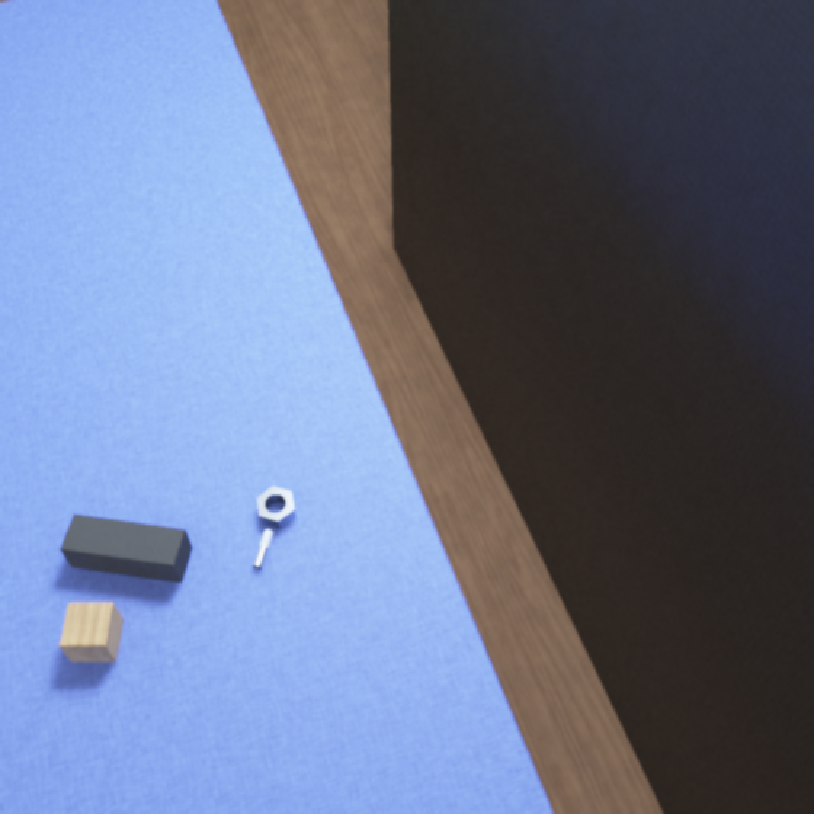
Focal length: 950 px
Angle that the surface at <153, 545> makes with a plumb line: 90 deg
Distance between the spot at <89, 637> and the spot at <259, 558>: 18.7 centimeters
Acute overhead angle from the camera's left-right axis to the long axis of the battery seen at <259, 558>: 78 deg
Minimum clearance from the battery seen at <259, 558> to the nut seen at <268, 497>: 0.8 centimeters
